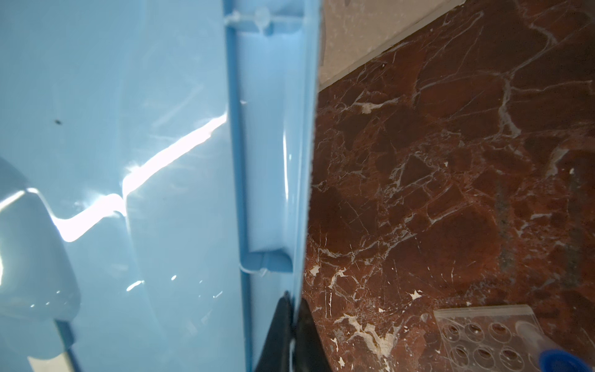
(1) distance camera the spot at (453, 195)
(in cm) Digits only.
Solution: 26.7
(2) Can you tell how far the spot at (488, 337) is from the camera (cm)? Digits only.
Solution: 21.4
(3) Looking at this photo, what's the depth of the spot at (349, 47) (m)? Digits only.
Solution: 0.439
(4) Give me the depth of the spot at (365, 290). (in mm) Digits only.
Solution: 307
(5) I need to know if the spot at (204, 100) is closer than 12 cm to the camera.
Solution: yes
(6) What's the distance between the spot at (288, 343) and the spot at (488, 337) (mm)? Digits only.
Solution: 269
